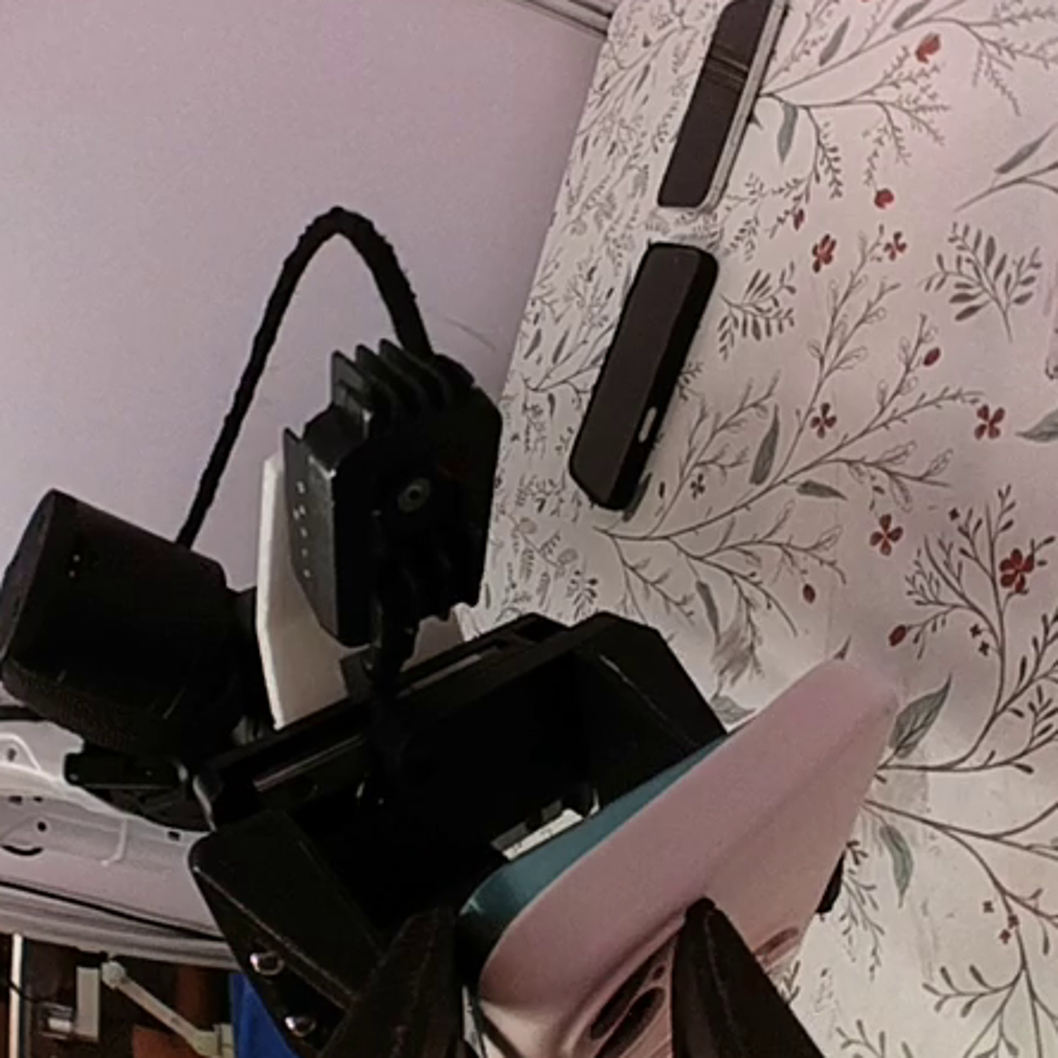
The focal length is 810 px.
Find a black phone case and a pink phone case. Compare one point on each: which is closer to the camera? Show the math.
Black phone case: at (608, 482), depth ~ 44.4 cm
Pink phone case: at (747, 832), depth ~ 8.9 cm
Depths: 8.9 < 44.4
Closer to the camera: pink phone case
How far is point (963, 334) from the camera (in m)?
0.246
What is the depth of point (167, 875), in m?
0.703
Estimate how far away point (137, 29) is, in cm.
57.1
